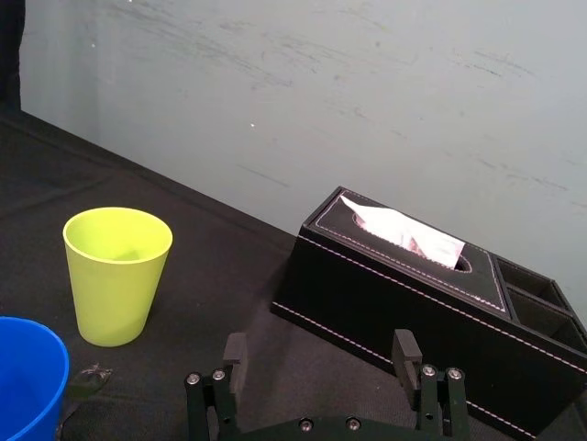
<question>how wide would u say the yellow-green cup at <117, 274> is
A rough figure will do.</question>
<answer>2 inches</answer>
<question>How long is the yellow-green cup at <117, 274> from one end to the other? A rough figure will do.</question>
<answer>close to 4 inches</answer>
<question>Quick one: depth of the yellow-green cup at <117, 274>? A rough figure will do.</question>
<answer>The camera is 8 inches from the yellow-green cup at <117, 274>.</answer>
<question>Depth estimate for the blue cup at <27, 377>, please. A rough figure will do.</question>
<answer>Approximately 7 inches.</answer>
